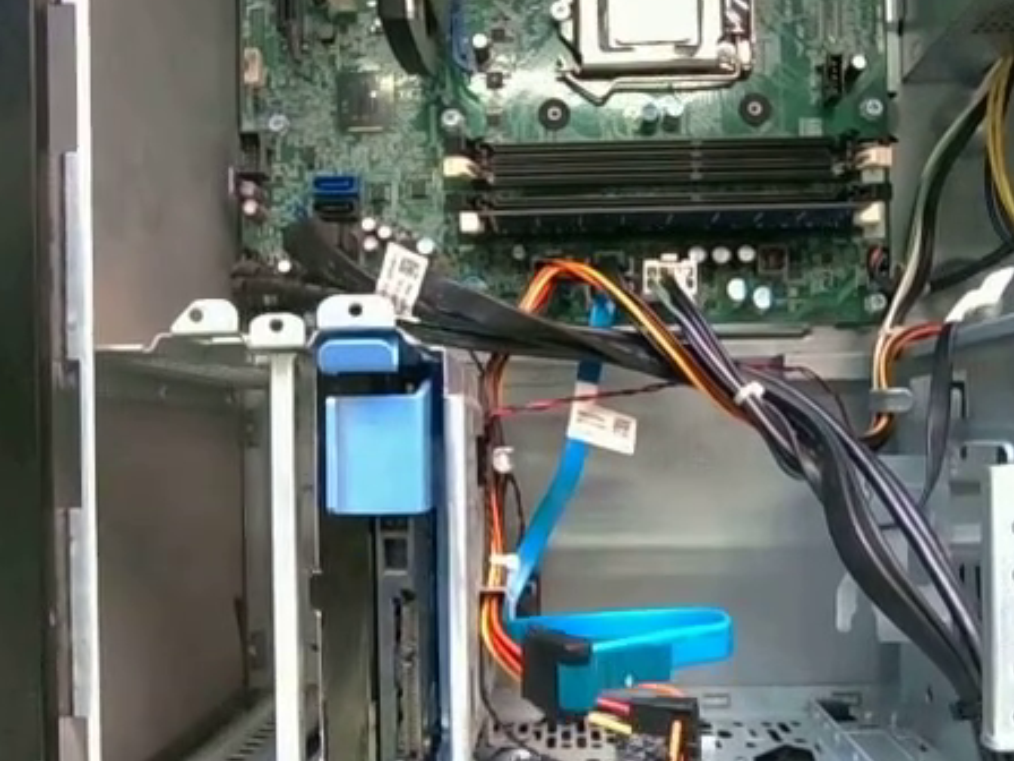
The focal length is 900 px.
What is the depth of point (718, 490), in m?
0.353
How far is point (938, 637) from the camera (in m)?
0.223
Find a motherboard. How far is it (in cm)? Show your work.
Position in the image: (628, 82)
Opposite edges: (241, 108), (886, 108)
Size in pixels = 886 - 241 = 645 px
Real size ≈ 24.2 cm
Depth = focal length × real size / size in pixels = 900 × 24.2 / 645 = 33.8 cm
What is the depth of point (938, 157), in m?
0.325
